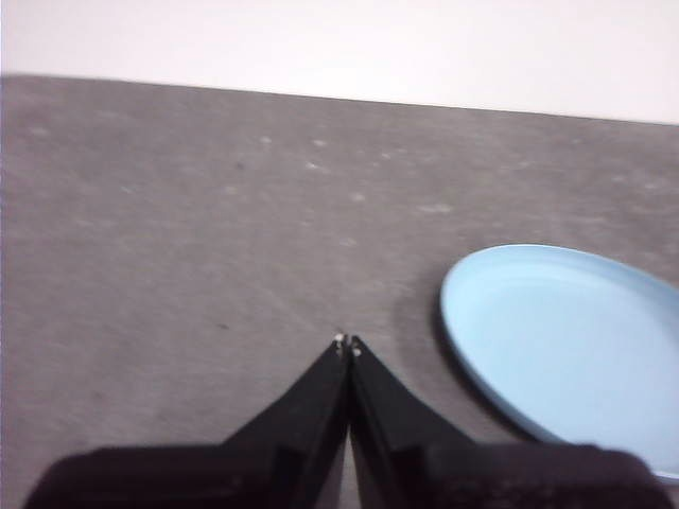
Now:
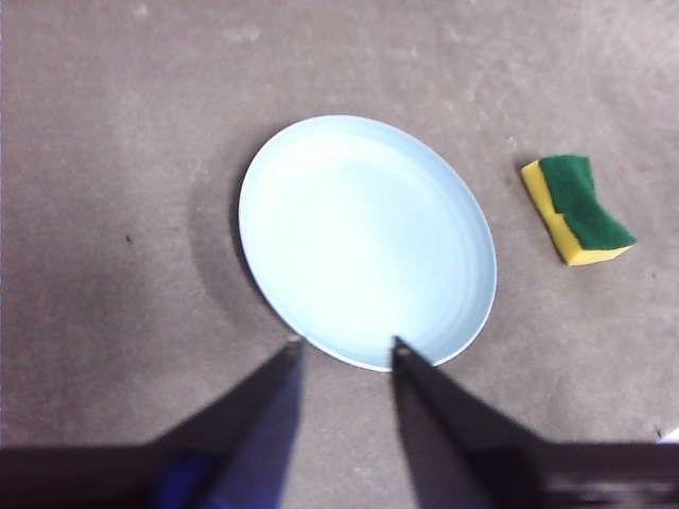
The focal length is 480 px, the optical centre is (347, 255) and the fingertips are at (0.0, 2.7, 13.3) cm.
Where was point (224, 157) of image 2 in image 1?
[424, 280]
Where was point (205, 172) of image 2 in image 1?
[408, 289]
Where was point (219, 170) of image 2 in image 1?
[420, 288]
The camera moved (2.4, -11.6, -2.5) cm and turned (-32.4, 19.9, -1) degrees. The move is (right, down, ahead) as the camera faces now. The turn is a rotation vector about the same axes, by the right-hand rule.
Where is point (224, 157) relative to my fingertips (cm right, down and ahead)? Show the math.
In image 1: (424, 280)
Lens distortion: small
Without the rotation = (424, 280) rotated by (32.4, -19.9, 1) degrees = (252, -20)
Shift in y = -20 - 157 = -177 px
Pixels from centre = -20 - 255 = -275 px
Depth = (focal length × move down - pixels from centre × move ahead) / shift = (480 × (-11.6) - (-275) × (-2.5)) / (-177) = (-5568 - 687.5) / (-177) = -6255.5 / (-177) = 35.3 cm
Right of the camera = (x - centre x) × depth / focal length = (224 - 347) × 35.3 / 480 = -9.0 cm
Down from the camera = (y - centre y) × depth / focal length = (157 - 255) × 35.3 / 480 = -7.2 cm
From the fingertips = (right, down, depth) - fingertips = (-9.0, -7.2, 35.3) - (0.0, 2.7, 13.3) = (-9.0, -9.9, 22.0) cm
Between the fingers? no
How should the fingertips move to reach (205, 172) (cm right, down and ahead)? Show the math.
In image 1: (408, 289)
Lens distortion: small
Without the rotation = (408, 289) rotated by (32.4, -19.9, 1) degrees = (233, -10)
Shift in y = -10 - 172 = -182 px
Pixels from centre = -10 - 255 = -265 px
Depth = (focal length × move down - pixels from centre × move ahead) / shift = (480 × (-11.6) - (-265) × (-2.5)) / (-182) = (-5568 - 662.5) / (-182) = -6230.5 / (-182) = 34.2 cm
Right of the camera = (x - centre x) × depth / focal length = (205 - 347) × 34.2 / 480 = -10.1 cm
Down from the camera = (y - centre y) × depth / focal length = (172 - 255) × 34.2 / 480 = -5.9 cm
From the fingertips = (right, down, depth) - fingertips = (-10.1, -5.9, 34.2) - (0.0, 2.7, 13.3) = (-10.1, -8.6, 20.9) cm
Between the fingers? no
